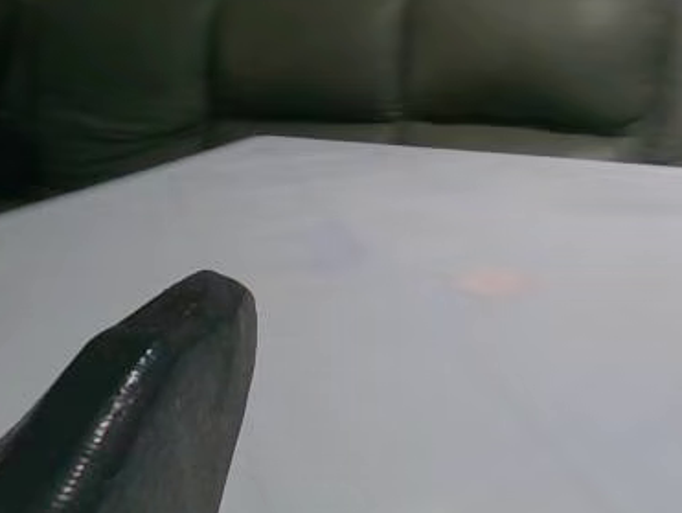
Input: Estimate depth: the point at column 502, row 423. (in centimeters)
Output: 29.1 cm.
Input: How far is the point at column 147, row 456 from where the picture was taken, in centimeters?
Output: 6.8 cm.
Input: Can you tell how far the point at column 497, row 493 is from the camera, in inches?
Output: 9.9 in.
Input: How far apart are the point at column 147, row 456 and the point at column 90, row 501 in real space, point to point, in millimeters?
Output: 8 mm.
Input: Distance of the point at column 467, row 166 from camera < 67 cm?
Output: Nope.
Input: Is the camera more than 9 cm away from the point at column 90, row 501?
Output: Nope.
